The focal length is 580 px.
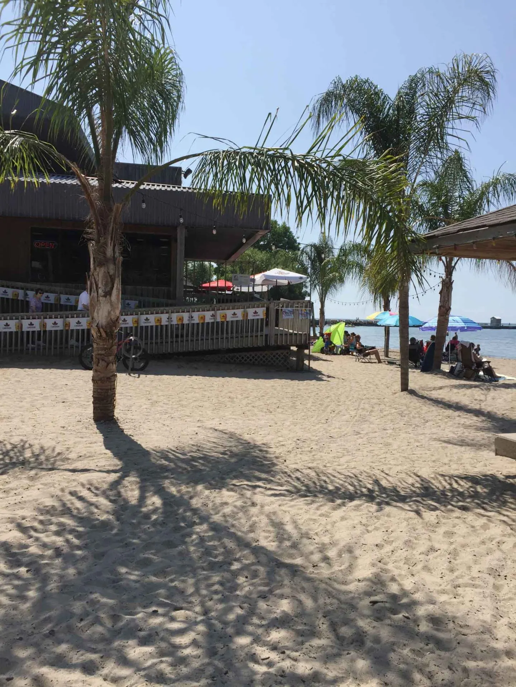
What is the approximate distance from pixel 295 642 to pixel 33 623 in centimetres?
136

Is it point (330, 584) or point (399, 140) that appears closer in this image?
point (330, 584)

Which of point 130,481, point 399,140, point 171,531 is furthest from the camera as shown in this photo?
point 399,140

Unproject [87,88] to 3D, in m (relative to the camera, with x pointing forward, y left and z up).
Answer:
(6.97, 2.07, 3.09)

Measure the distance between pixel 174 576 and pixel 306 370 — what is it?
1287 cm

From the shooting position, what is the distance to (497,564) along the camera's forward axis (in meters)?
4.04

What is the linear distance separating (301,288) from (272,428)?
45.3 m

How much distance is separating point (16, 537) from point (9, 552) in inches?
9.8

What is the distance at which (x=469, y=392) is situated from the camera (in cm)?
1315

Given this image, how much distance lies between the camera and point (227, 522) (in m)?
4.57

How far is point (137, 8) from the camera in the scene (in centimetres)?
654

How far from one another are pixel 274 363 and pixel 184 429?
8.74 m

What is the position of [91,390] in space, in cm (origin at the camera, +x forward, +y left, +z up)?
(998, 288, -81)

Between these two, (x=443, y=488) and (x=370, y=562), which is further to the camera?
(x=443, y=488)

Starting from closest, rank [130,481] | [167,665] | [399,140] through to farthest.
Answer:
[167,665] < [130,481] < [399,140]

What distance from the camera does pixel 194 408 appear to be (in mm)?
9406

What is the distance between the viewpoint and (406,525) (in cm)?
473

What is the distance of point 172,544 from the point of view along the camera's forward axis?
4.11 m

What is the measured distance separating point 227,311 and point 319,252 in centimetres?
2404

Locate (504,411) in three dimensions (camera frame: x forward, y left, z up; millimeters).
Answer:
(11141, -4773, -1316)

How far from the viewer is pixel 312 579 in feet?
12.1

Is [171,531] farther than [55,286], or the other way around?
[55,286]

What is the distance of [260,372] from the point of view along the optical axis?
15.1m
